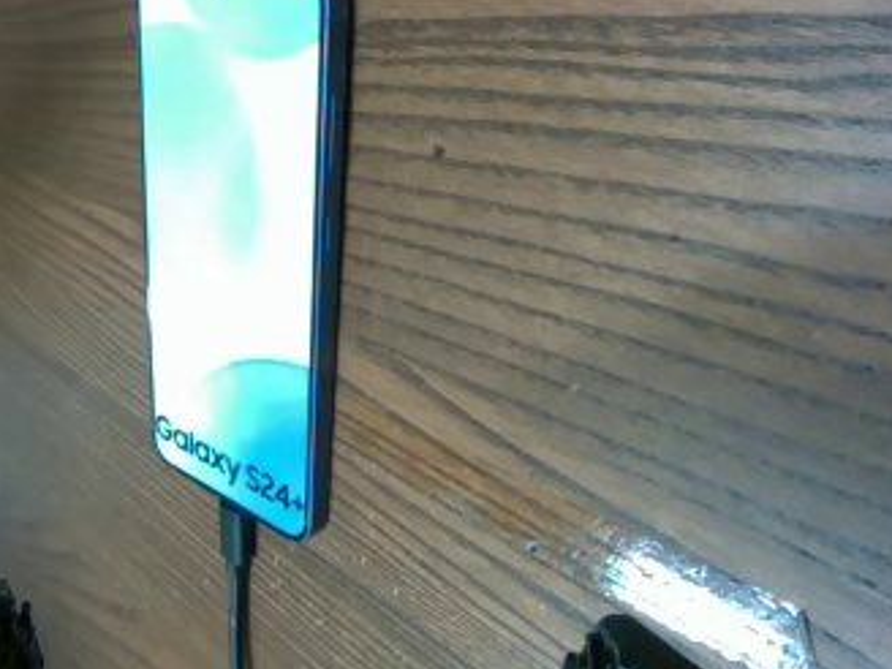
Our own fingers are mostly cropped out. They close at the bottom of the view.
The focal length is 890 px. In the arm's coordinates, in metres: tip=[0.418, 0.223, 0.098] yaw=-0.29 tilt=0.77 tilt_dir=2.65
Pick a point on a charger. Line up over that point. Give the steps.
Charger: pixel (237, 664)
Spot straight below the gripper: (713, 401)
Offset right in the image ≈ -0.146 m
Offset up in the image ≈ -0.137 m
Image right, in the arm's axes = (cos(yaw), sin(yaw)) = (cos(-0.29), sin(-0.29)) = (0.958, -0.286)
Image up, in the arm's axes = (-sin(yaw), cos(yaw)) = (0.286, 0.958)
Move = offset right × image right + offset up × image up = -0.146 × (0.958, -0.286) + (-0.137) × (0.286, 0.958) = (-0.179, -0.089) m
New position = tip + move = (0.418, 0.223) + (-0.179, -0.089) = (0.239, 0.134) m
Distance to move = √((-0.179)² + (-0.089)²) = 0.200 m
Lined up to begin with (within 0.02 m)? 0.200 ≥ 0.02, so no
